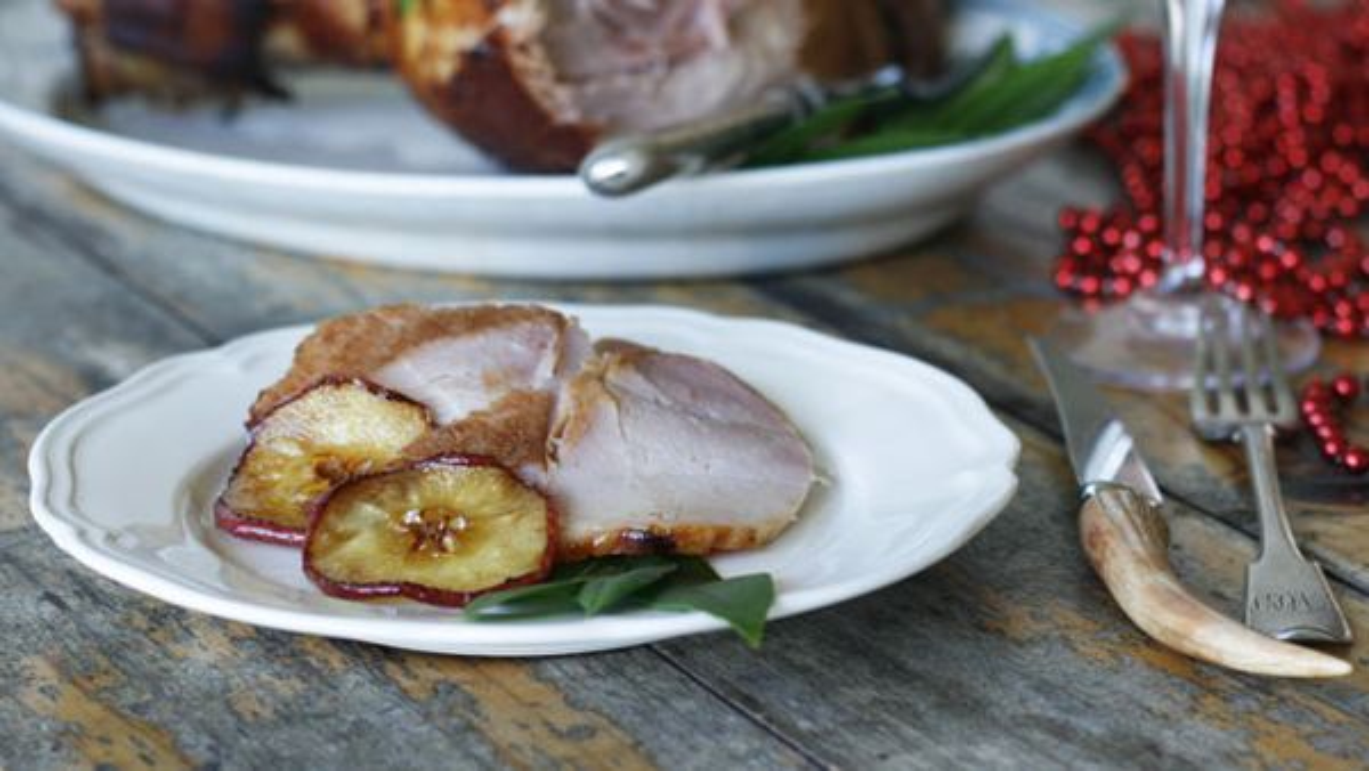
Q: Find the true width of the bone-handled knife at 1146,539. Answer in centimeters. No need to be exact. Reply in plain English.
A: In reality, the bone-handled knife at 1146,539 is 2 cm wide.
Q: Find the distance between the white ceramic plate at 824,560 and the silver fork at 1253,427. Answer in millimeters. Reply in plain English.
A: Measured point to point, the white ceramic plate at 824,560 and the silver fork at 1253,427 are 188 mm apart.
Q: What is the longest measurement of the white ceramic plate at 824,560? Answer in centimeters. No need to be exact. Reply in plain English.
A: At its longest, the white ceramic plate at 824,560 measures roughly 26 cm.
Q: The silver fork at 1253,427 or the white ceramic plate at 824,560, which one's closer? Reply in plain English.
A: From the camera's viewpoint, the closer of the white ceramic plate at 824,560 and the silver fork at 1253,427 is the white ceramic plate.
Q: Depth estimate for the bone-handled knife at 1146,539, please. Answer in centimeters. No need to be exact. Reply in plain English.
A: From the lens, the bone-handled knife at 1146,539 is about 82 cm away.
